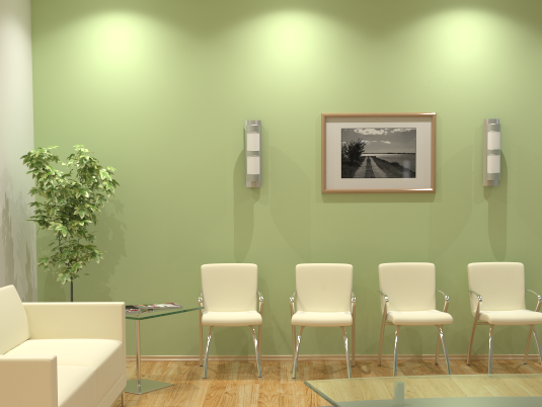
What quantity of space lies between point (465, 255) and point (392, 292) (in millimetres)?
765

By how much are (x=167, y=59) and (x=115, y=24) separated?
536 millimetres

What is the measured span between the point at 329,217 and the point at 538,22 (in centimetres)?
246

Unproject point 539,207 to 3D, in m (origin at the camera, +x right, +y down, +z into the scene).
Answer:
(2.35, 0.03, 7.88)

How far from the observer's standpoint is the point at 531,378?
6.41ft

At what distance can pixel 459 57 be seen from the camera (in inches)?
309

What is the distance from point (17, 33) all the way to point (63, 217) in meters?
1.58

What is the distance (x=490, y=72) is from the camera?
7.86 m

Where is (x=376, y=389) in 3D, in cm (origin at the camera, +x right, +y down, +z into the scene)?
(22, 39, 186)

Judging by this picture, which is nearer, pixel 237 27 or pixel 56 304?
pixel 56 304

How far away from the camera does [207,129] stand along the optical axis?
788cm

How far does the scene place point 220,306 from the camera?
767cm

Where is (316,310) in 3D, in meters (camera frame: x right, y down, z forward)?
(0.39, 0.91, 7.62)

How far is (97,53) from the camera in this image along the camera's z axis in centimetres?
788

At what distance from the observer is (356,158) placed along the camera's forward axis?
7877 millimetres

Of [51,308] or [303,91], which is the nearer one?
[51,308]

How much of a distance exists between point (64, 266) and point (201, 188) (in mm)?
1394

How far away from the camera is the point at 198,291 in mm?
7913

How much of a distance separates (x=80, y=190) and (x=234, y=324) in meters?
1.63

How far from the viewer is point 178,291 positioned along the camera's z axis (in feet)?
26.0
